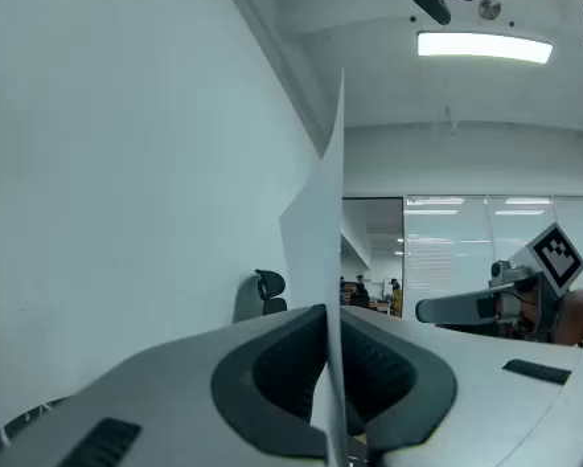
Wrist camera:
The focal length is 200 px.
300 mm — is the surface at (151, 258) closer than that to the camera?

No

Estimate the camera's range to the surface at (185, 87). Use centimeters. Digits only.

74.6

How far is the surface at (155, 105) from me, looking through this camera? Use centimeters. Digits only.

64.8

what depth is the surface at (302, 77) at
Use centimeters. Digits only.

202.6

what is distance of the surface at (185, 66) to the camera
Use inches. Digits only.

28.1

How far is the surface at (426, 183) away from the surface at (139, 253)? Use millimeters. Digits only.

2891

